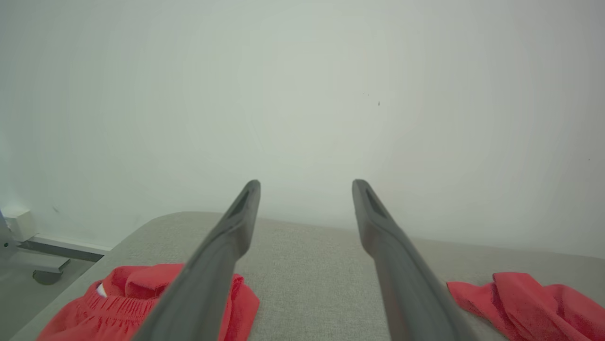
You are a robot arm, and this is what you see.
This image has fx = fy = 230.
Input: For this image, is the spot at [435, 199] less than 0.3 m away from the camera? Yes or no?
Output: no
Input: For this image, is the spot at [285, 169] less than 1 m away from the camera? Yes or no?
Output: yes
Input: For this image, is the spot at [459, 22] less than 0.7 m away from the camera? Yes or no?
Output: yes
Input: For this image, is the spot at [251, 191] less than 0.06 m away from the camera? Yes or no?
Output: no
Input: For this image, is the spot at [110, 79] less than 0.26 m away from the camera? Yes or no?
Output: no
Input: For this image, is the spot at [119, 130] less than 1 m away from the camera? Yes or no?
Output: yes
